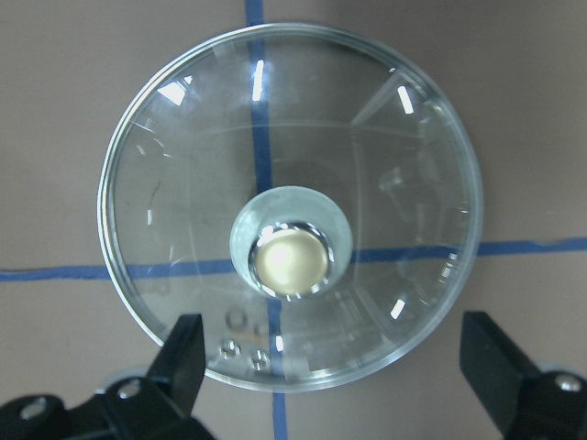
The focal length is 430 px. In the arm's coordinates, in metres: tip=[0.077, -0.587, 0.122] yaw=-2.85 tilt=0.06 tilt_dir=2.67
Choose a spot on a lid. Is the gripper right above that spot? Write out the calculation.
Lid: at (290, 194)
Spot straight below the gripper: (322, 268)
Error right in the picture ~ -0.015 m
Error up in the picture ~ 0.033 m
Picture right, in the arm's axes = (cos(yaw), sin(yaw)) = (cos(-2.85), sin(-2.85)) = (-0.958, -0.287)
Picture up, in the arm's axes = (-sin(yaw), cos(yaw)) = (0.287, -0.958)
Move = error right * picture right + error up * picture up = -0.015 * (-0.958, -0.287) + 0.033 * (0.287, -0.958) = (0.024, -0.027) m
Target = tip + move = (0.077, -0.587) + (0.024, -0.027) = (0.101, -0.614) m
Length of the move = sqrt(0.024**2 + (-0.027)**2) = 0.036 m
Lined up (within 0.02 m)? 0.036 >= 0.02, so no
